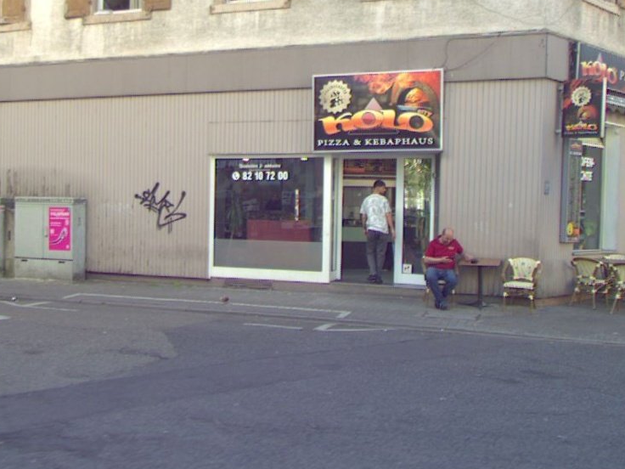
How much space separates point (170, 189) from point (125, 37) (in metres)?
3.10

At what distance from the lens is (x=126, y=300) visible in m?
13.7

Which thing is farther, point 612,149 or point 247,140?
point 612,149

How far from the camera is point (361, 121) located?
14.8 metres

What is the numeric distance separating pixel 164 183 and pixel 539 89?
675cm

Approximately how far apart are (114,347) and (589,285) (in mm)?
9036

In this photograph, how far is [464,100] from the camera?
14573 mm

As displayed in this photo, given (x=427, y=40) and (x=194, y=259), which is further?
(x=194, y=259)

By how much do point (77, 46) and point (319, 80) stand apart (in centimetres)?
520

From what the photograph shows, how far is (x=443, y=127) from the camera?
1438 cm

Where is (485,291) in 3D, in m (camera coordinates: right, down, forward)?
(2.72, 0.89, 14.49)

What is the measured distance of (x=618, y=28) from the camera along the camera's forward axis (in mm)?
16358

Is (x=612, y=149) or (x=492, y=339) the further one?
(x=612, y=149)

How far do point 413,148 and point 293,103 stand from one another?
7.28ft

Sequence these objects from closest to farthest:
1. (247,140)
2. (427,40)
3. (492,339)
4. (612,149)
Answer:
(492,339)
(427,40)
(247,140)
(612,149)

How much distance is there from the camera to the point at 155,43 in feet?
52.7

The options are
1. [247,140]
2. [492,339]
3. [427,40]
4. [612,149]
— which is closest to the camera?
[492,339]

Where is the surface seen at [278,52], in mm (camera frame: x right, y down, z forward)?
(-633, -3163, 15300)

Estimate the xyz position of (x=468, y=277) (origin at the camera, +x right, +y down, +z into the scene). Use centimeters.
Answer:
(249, 68, 1468)

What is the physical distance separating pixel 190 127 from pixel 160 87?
0.95 m

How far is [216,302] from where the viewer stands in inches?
535

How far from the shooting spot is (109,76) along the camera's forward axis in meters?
16.2

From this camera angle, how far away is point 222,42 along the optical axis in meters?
15.7
